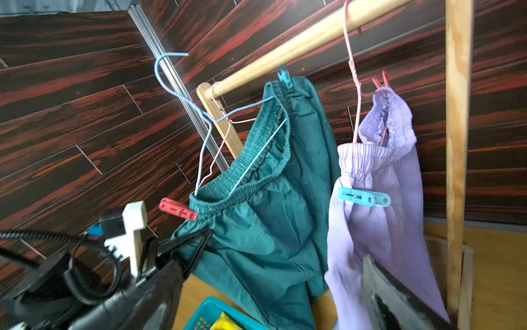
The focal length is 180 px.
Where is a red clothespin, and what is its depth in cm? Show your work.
Location: (171, 206)
Opposite edges: (160, 202), (197, 216)
Apparent size = sqrt((197 - 160)^2 + (216 - 202)^2) = 40 px
Actual size ≈ 5.8 cm
Depth = focal length * actual size / apparent size = 180 * 5.8 / 40 = 26.1 cm
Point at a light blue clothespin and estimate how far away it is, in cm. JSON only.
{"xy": [368, 198], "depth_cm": 17.9}
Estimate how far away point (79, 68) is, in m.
0.608
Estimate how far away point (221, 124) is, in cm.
56.2
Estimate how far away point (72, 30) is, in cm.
59.8
